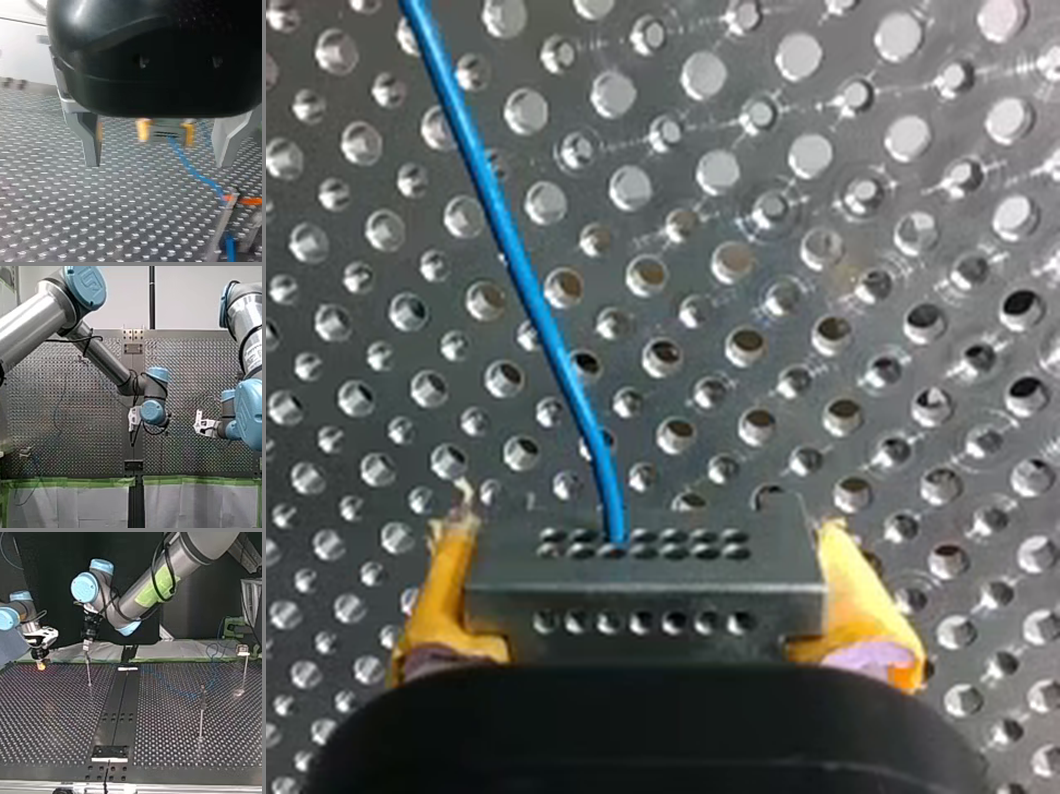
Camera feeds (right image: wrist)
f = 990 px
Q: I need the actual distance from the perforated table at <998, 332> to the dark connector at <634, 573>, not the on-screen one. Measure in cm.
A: Around 13.9cm, point to point.
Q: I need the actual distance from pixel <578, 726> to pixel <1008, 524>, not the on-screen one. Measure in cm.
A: Around 18.4cm, point to point.
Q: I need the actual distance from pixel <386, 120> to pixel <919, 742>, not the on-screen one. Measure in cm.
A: Around 19.2cm, point to point.
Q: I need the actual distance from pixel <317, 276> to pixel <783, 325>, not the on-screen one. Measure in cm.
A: Around 11.3cm, point to point.
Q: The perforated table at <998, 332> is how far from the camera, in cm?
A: Depth: 22.4cm.
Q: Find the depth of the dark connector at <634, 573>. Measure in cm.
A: It's 11.3cm away.
